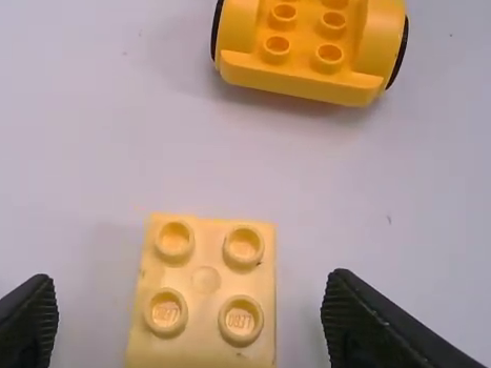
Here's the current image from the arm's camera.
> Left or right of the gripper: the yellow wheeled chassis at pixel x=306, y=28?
right
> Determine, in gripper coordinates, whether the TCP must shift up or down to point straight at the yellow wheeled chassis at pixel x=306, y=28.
up
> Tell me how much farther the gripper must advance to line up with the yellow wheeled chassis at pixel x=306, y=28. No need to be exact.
7 centimeters
